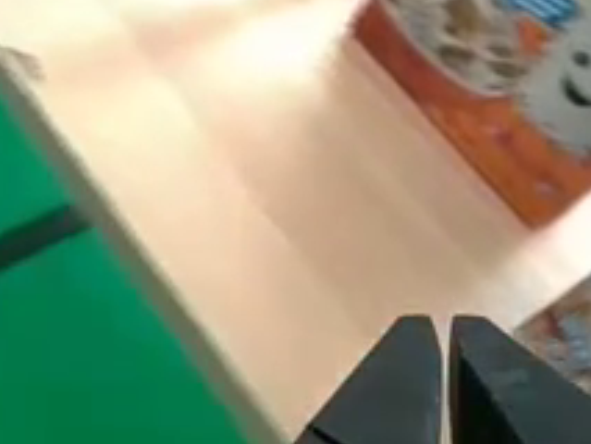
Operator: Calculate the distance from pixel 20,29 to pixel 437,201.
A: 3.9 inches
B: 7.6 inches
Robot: A
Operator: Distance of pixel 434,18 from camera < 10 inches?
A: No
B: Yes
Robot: B
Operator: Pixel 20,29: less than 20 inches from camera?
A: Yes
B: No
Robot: A
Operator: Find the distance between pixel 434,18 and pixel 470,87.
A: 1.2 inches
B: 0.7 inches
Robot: B
